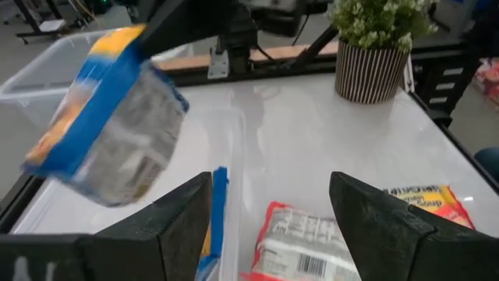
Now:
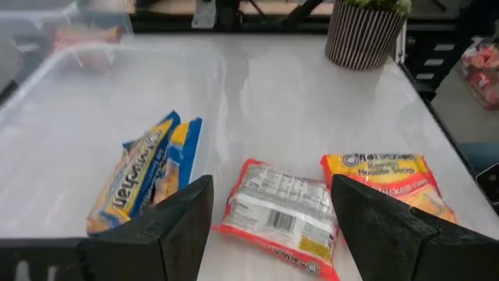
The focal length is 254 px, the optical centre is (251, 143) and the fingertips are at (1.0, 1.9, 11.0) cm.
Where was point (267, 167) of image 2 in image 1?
[292, 210]
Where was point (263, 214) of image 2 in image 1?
[292, 259]
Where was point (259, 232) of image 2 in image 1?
[290, 278]
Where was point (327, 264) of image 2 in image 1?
out of view
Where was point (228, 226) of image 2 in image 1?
[259, 274]
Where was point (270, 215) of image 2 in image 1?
[299, 260]
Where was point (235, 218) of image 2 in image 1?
[265, 265]
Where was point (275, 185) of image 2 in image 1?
[302, 228]
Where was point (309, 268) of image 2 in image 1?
out of view
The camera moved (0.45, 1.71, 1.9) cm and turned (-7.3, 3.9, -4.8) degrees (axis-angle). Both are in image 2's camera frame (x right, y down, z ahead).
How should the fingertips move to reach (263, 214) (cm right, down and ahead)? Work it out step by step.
Match in image 1: (292, 259)
Lens distortion: small
With the camera's turn undone = (292, 259) rotated by (7.3, -3.9, 4.8) degrees = (265, 223)
Disparity in y = 223 - 214 = 9 px, too small to triangulate
Depth by eye ≈ 28.2 cm
Right of the camera = (x - centre x) · depth / focal length = (263 - 251) · 28.2 / 254 = 1.3 cm
Down from the camera = (y - centre y) · depth / focal length = (214 - 143) · 28.2 / 254 = 7.9 cm
From the fingertips = (right, down, depth) - fingertips = (1.3, 7.9, 28.2) - (1.0, 1.9, 11.0) = (0.3, 6.0, 17.2) cm
Between the fingers? no
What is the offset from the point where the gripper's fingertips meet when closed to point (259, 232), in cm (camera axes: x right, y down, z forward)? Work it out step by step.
Match in image 1: (290, 278)
Lens distortion: small
With the camera's turn undone = (290, 278) rotated by (7.3, -3.9, 4.8) degrees = (261, 240)
Disparity in y = 240 - 232 = 8 px, too small to triangulate
Depth by eye ≈ 26.9 cm
Right of the camera = (x - centre x) · depth / focal length = (259 - 251) · 26.9 / 254 = 0.8 cm
Down from the camera = (y - centre y) · depth / focal length = (232 - 143) · 26.9 / 254 = 9.4 cm
From the fingertips = (right, down, depth) - fingertips = (0.8, 9.4, 26.9) - (1.0, 1.9, 11.0) = (-0.2, 7.5, 15.9) cm
Between the fingers? no
